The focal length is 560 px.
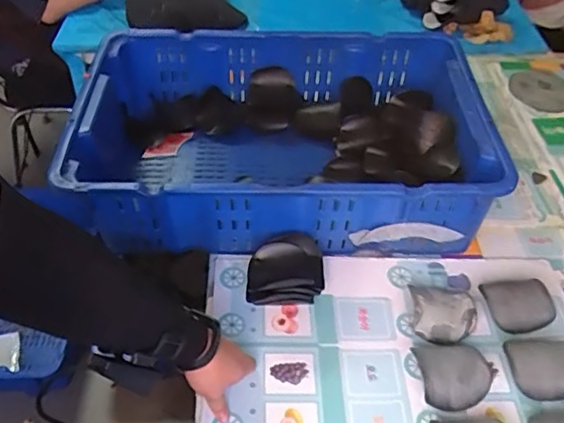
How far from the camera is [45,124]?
238.8 centimetres

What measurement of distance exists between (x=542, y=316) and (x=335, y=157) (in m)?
0.449

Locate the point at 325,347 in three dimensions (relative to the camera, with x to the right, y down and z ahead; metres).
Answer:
(0.062, 0.195, 0.802)

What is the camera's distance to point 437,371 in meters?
0.738

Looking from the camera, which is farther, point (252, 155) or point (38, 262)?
point (252, 155)

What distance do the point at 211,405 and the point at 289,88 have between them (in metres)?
0.662

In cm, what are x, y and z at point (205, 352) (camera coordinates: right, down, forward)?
(-8.9, 16.4, 64.9)

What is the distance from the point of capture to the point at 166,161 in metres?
1.073

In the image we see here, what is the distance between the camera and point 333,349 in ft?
2.634

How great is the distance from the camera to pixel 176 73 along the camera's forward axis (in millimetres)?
1162

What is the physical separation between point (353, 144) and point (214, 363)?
557 mm

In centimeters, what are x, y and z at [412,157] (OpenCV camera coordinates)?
(23.3, -9.6, 100.4)

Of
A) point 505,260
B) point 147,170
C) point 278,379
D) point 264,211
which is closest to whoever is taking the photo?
point 278,379

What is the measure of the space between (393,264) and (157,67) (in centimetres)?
63.3

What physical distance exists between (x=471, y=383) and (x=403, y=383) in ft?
0.288

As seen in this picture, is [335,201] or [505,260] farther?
[505,260]

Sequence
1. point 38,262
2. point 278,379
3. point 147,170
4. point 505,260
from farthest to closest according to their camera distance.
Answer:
point 147,170, point 505,260, point 278,379, point 38,262

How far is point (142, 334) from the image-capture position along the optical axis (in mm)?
550

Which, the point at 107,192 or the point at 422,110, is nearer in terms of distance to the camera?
the point at 107,192

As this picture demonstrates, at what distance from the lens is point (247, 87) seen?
1.155 m

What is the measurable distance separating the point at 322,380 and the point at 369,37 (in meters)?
0.669

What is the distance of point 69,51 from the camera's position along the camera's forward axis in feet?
4.651

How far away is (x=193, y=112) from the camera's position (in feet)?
3.819
